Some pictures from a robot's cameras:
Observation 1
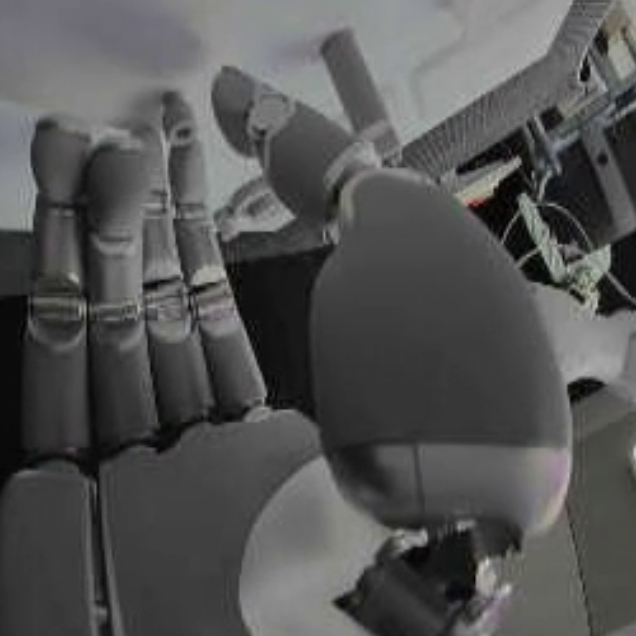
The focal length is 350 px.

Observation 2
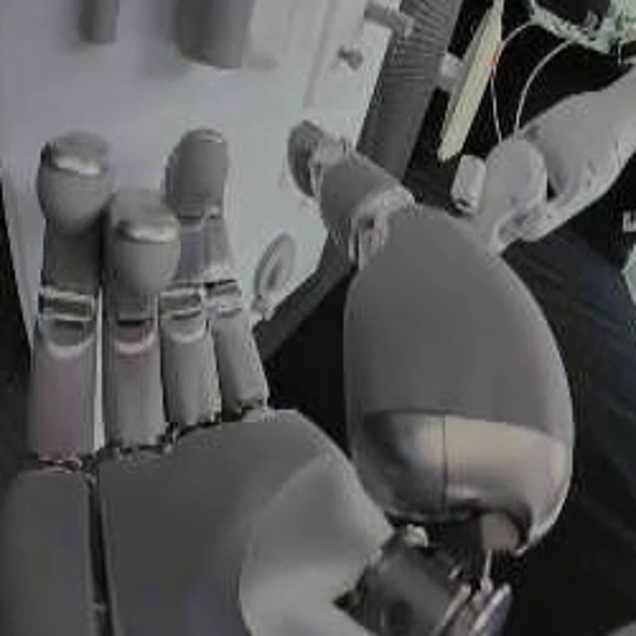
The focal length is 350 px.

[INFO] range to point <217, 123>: 18.4 cm
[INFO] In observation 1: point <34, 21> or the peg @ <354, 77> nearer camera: Point <34, 21>
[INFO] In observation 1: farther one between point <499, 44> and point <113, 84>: Point <499, 44>
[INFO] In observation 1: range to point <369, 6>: 12.7 cm
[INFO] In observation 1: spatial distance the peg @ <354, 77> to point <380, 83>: 9.3 cm
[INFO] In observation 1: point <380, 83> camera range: 19.9 cm
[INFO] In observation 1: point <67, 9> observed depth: 6.1 cm
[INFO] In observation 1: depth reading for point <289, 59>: 13.7 cm
